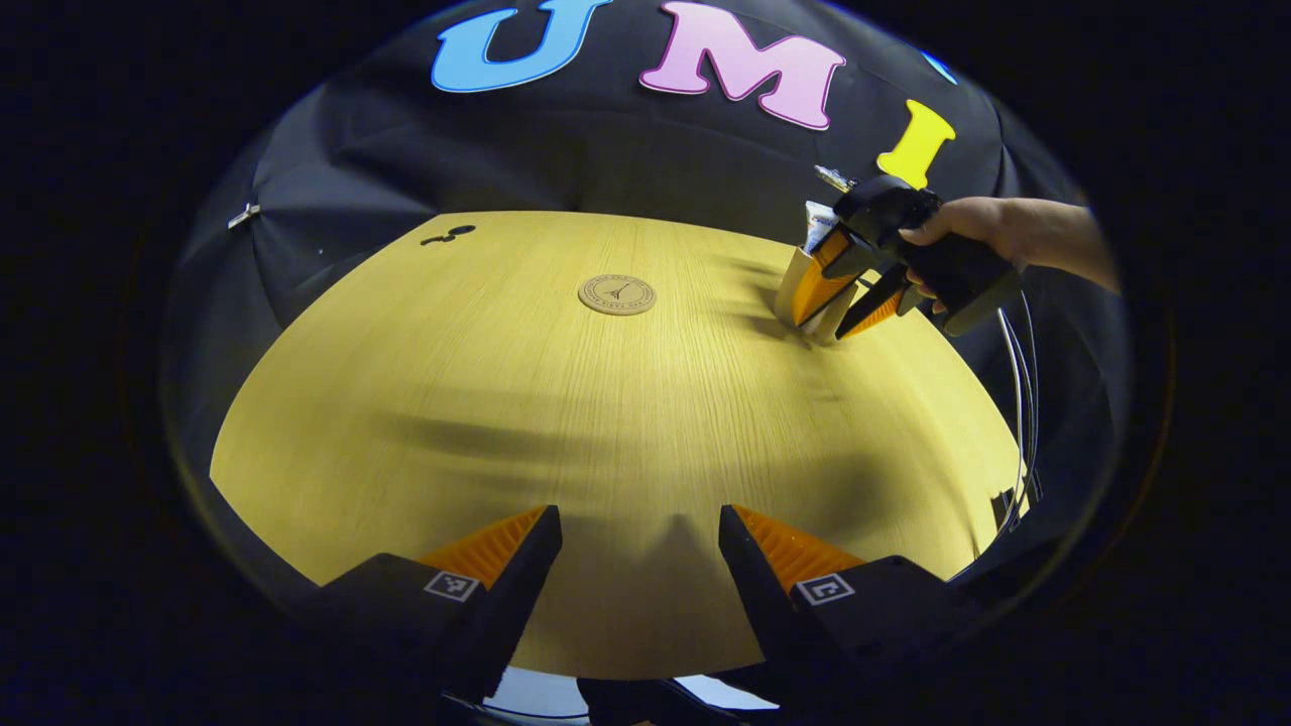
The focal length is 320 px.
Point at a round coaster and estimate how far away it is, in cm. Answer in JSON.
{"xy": [611, 293], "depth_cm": 36.6}
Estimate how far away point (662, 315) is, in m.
0.352
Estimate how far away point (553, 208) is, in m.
0.573
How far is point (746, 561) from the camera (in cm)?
9.7
